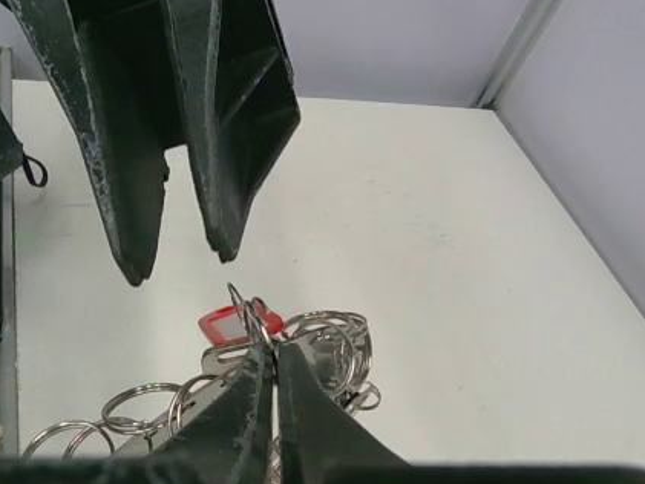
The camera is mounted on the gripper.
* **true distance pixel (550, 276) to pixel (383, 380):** 298 mm
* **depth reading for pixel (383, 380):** 560 mm
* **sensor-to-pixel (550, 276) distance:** 742 mm
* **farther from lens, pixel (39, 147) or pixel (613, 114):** pixel (613, 114)
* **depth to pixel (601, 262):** 793 mm
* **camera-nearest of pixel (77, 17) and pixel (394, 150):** pixel (77, 17)
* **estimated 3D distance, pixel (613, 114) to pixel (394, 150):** 286 mm
